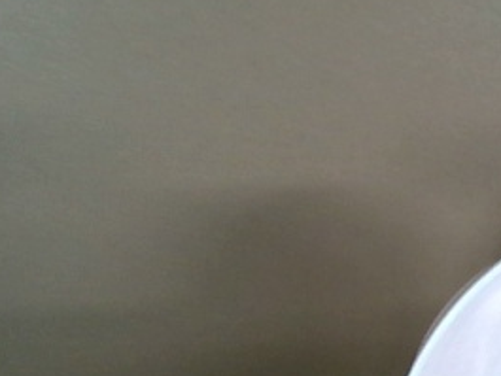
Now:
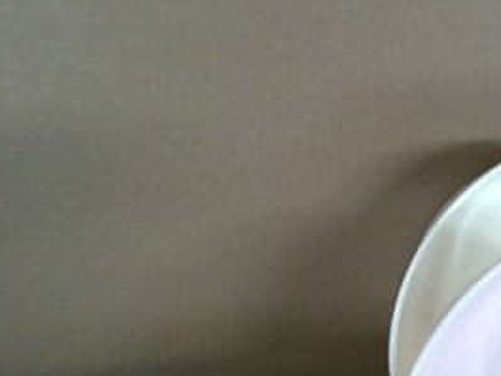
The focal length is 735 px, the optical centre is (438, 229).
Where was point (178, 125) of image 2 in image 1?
[424, 136]
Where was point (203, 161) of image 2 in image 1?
[437, 162]
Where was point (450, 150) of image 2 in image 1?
out of view
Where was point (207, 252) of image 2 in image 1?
[432, 225]
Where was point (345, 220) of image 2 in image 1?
out of view
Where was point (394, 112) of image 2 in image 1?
out of view
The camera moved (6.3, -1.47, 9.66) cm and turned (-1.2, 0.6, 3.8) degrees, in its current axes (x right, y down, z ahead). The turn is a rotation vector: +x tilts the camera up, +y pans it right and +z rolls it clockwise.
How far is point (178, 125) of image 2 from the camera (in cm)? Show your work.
Same point in image 1: (424, 136)
Lens distortion: small
With the camera's turn undone = (424, 136) rotated by (1.2, -0.6, -3.8) degrees = (410, 122)
Parallax in x = 410 − 178 = 232 px
Pixels from centre = 410 − 438 = -28 px
Depth = (focal length × move right − pixels from centre × move ahead) ÷ parallax = (735 × 6.3 − (-28) × 9.66) ÷ 232 = (4630.5 − (-270.48)) ÷ 232 = 4900.98 ÷ 232 = 21.1 cm
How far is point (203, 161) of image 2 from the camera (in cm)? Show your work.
Same point in image 1: (437, 162)
Lens distortion: small
With the camera's turn undone = (437, 162) rotated by (1.2, -0.6, -3.8) degrees = (424, 147)
Parallax in x = 424 − 203 = 221 px
Pixels from centre = 424 − 438 = -14 px
Depth = (focal length × move right − pixels from centre × move ahead) ÷ parallax = (735 × 6.3 − (-14) × 9.66) ÷ 221 = (4630.5 − (-135.24)) ÷ 221 = 4765.74 ÷ 221 = 21.6 cm
